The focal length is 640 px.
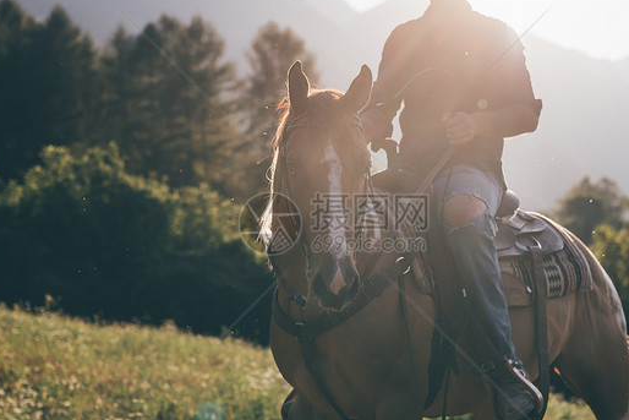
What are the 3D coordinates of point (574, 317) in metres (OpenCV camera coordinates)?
(1.81, 0.75, 4.35)

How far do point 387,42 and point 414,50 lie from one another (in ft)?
0.61

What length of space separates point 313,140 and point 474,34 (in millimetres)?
1686

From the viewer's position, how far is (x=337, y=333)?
319 cm

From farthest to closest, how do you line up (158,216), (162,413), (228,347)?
1. (158,216)
2. (228,347)
3. (162,413)

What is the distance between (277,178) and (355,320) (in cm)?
82

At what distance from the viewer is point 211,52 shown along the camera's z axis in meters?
40.1

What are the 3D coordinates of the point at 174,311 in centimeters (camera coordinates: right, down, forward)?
(-576, 420, 2632)

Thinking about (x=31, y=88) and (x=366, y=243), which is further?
(x=31, y=88)

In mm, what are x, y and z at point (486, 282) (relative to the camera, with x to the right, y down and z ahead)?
(952, 400, 3479)

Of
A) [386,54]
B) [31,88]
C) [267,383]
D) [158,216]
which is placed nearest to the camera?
[386,54]

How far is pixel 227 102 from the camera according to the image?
37.9 metres

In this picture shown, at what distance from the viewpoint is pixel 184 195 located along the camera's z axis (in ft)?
102

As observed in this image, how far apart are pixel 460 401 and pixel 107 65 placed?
41730mm

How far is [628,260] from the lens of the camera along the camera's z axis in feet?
94.6

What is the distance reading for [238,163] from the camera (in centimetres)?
3833

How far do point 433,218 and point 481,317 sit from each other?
2.08 ft

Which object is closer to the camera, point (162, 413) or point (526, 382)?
point (526, 382)

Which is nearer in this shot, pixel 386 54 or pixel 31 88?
pixel 386 54

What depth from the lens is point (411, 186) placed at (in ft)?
12.7

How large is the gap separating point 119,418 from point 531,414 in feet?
19.9

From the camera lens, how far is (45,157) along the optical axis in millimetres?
31905

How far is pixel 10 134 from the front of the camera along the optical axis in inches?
1466
